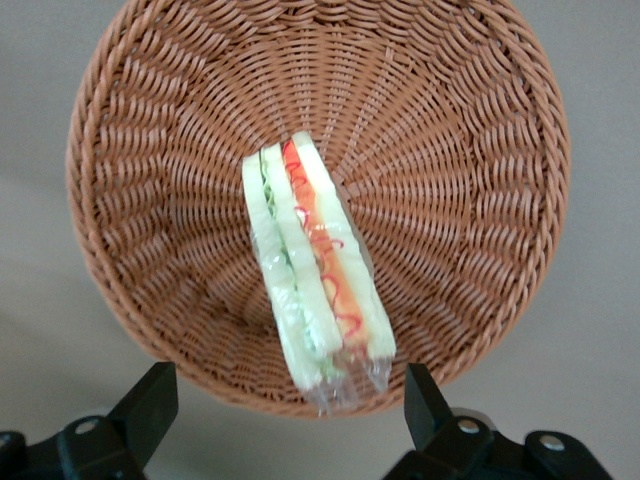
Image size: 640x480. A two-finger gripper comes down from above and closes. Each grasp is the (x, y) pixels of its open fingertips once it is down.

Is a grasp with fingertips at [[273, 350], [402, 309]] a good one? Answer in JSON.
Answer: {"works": true}

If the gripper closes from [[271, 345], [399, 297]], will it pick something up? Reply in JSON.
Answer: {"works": true}

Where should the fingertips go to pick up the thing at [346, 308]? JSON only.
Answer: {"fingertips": [[251, 326], [398, 263]]}

